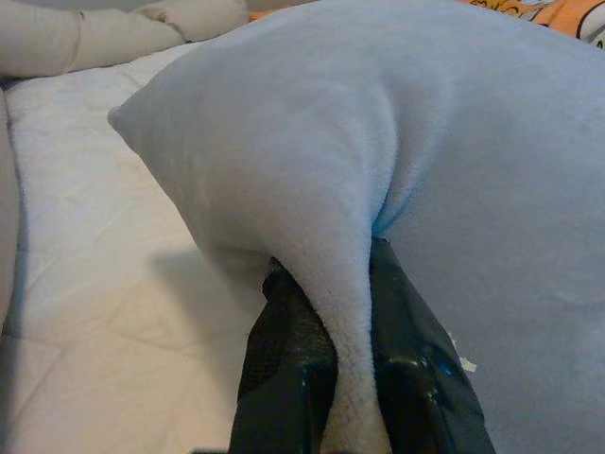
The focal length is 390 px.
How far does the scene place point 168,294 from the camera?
0.344 meters

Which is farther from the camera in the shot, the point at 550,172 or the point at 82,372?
the point at 82,372

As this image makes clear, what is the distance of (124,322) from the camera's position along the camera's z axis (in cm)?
32.5

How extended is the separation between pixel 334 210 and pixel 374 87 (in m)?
0.055

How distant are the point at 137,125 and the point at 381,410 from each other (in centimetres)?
23.3

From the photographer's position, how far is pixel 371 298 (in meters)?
0.063

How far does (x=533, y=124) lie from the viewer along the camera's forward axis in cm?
10.7

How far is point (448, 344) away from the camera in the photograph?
62 mm

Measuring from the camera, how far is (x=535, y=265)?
0.094 meters

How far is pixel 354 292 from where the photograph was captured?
0.062 metres

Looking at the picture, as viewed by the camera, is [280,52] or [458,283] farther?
[280,52]

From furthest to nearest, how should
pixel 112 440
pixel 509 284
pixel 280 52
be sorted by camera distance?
1. pixel 112 440
2. pixel 280 52
3. pixel 509 284

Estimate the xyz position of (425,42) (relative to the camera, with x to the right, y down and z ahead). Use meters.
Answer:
(0.039, -0.061, 0.127)

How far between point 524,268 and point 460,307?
0.059ft

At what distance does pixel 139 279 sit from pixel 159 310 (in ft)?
0.160

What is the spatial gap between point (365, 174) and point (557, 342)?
0.057 metres

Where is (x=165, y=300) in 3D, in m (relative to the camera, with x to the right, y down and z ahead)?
(-0.123, 0.064, 0.340)

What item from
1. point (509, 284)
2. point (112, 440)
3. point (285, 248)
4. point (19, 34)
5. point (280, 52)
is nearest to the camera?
point (285, 248)

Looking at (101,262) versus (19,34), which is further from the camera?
(19,34)

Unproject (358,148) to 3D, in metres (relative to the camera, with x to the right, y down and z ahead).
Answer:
(0.012, -0.018, 0.088)

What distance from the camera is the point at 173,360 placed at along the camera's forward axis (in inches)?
11.54

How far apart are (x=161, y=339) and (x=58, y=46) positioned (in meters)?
0.892

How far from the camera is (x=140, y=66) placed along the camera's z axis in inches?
35.90
